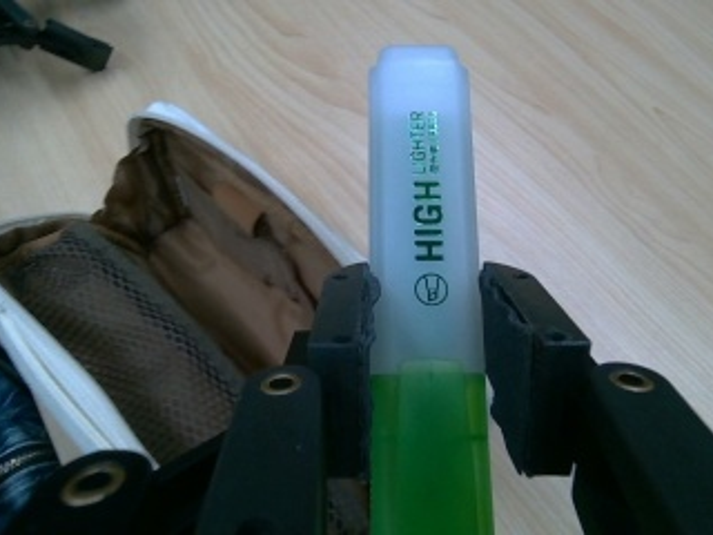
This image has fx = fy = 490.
Guess how far the green highlighter at pixel (420, 277) is from the lens. Report lengths in millimeters. Answer in JSON.
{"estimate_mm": 98}
Guess how far the spot at pixel (110, 415) is from the lens. Report lengths in millimeters. Answer in JSON.
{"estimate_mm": 174}
Guess how far the spot at pixel (698, 286) is from the lens. Report lengths in millimeters. Answer in JSON.
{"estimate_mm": 267}
Guess how far the spot at pixel (27, 239) is from the lens. Report lengths in millimeters. Answer in JSON.
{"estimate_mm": 231}
Guess how far the spot at pixel (689, 45) is from the lens. Report lengths in millimeters. Answer in JSON.
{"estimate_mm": 340}
Guess how far the spot at pixel (317, 402) is from the lens. Report lengths in millimeters. Answer in JSON.
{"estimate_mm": 65}
